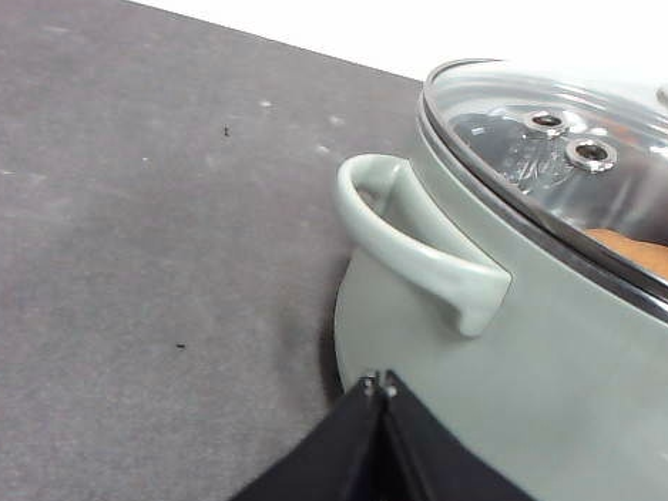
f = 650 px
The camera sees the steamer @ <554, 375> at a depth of 7.4 inches.
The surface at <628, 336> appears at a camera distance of 6.8 inches.
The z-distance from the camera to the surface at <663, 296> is 6.6 inches.
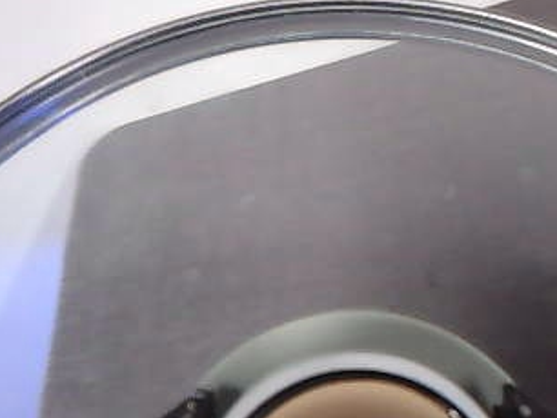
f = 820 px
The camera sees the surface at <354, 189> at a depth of 29.1 inches.
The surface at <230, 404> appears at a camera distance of 4.5 inches.
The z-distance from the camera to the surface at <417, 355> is 4.4 inches.
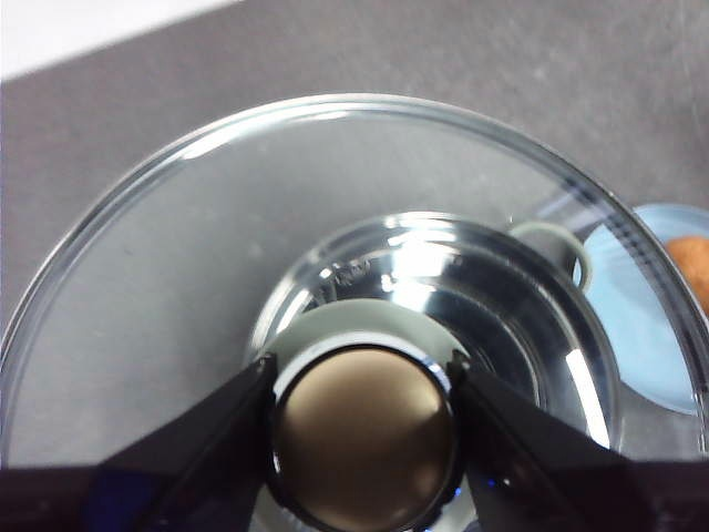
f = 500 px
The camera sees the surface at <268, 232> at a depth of 20.8 inches.
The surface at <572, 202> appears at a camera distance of 6.8 inches.
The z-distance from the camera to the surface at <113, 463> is 3.1 inches.
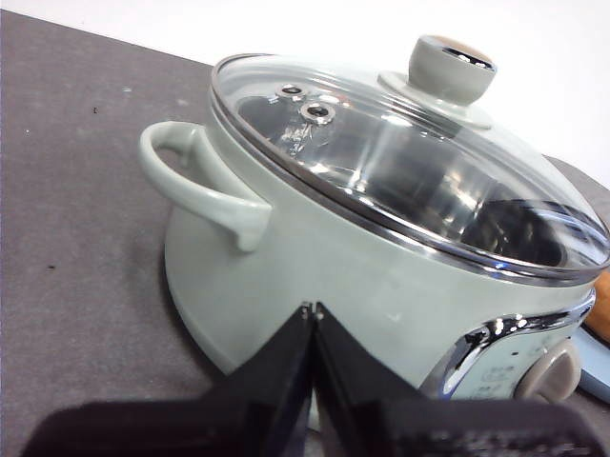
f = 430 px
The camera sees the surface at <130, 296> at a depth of 10.6 inches.
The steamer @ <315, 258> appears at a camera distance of 7.2 inches.
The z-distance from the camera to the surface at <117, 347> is 9.4 inches.
